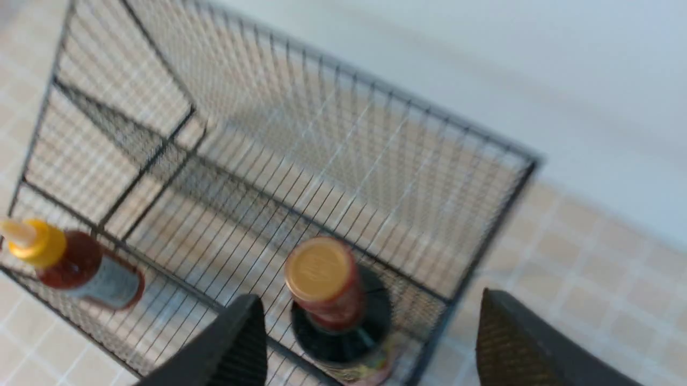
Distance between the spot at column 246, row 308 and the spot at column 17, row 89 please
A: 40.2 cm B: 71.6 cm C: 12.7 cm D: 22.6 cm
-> B
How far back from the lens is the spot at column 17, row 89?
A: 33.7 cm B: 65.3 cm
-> B
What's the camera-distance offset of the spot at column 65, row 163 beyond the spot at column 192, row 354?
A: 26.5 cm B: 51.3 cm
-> B
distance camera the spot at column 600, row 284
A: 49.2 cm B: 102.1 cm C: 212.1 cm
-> A
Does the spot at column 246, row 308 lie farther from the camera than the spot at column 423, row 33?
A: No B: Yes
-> A
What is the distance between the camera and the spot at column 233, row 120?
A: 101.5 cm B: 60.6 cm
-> B
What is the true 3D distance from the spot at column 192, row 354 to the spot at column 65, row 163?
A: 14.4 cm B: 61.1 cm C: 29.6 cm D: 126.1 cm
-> B
